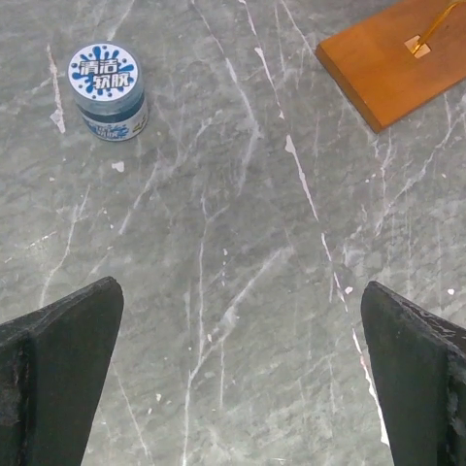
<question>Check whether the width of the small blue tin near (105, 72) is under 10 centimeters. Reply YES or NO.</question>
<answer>YES</answer>
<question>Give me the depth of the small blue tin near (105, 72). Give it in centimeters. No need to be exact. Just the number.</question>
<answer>36</answer>
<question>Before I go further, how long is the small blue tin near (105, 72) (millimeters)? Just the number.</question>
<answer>87</answer>
